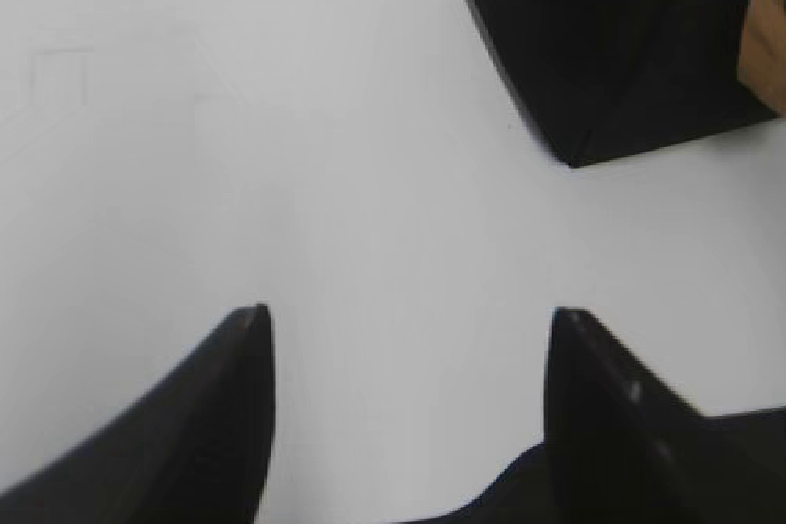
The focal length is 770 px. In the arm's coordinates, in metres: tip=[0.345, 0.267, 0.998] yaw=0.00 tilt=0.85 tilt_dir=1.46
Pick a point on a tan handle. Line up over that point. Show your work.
Tan handle: at (780, 40)
Going straight down, the gripper lands at: (335, 494)
Gap right in the image ≈ 0.215 m
Gap up in the image ≈ 0.213 m
Image right, in the arm's axes = (cos(yaw), sin(yaw)) = (cos(0.00), sin(0.00)) = (1.000, 0.000)
Image up, in the arm's axes = (-sin(yaw), cos(yaw)) = (0.000, 1.000)
Move = gap right * image right + gap up * image up = 0.215 * (1.000, 0.000) + 0.213 * (0.000, 1.000) = (0.215, 0.213) m
New position = tip + move = (0.345, 0.267) + (0.215, 0.213) = (0.560, 0.480) m
Distance to move = sqrt(0.215^2 + 0.213^2) = 0.303 m
Lined up already (within 0.02 m)? 0.303 >= 0.02, so no
